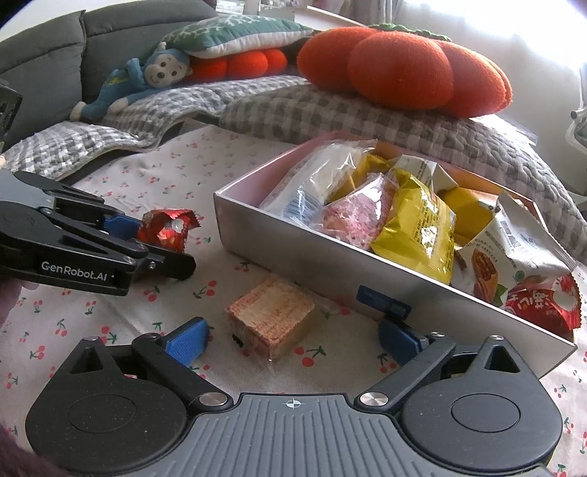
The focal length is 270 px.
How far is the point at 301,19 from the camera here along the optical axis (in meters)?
1.012

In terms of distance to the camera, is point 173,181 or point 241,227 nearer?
point 241,227

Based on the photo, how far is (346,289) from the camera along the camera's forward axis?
0.509 ft

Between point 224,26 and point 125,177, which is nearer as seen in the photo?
point 125,177

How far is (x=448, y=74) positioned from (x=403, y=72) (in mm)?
58

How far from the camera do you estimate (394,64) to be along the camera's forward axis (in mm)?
258

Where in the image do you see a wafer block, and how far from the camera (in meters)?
[273,321], 0.136 meters

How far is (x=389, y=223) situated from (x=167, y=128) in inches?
15.37

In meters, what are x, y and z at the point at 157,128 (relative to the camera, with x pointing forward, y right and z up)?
(0.371, -0.223, 0.203)

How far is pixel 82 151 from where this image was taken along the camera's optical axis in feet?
0.960

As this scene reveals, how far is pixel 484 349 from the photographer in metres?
0.071

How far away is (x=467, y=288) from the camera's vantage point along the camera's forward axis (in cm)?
15.7

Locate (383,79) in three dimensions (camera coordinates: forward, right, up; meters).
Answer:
(0.278, 0.111, 0.216)

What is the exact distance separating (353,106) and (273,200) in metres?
0.246

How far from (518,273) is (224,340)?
0.578 feet

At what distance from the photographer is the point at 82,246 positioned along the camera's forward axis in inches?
3.97

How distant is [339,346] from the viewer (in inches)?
5.67

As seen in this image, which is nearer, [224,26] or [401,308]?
[401,308]
